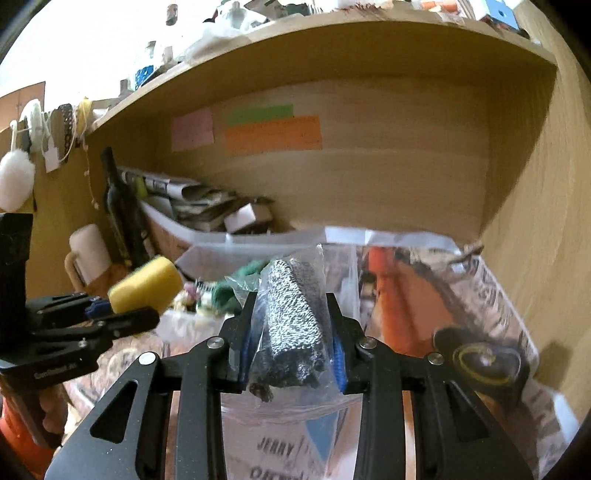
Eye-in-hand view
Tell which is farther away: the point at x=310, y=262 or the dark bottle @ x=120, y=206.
dark bottle @ x=120, y=206
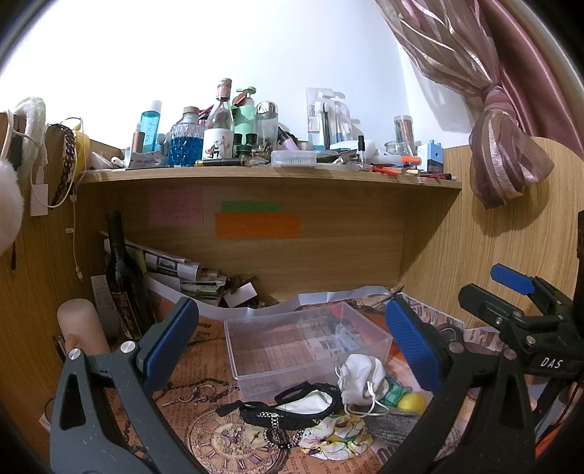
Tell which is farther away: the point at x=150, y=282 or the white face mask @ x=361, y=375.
point at x=150, y=282
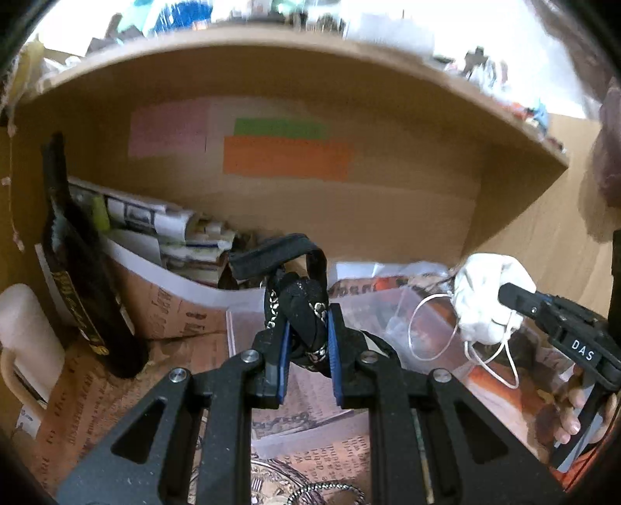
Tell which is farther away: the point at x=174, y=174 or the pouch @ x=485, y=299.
point at x=174, y=174
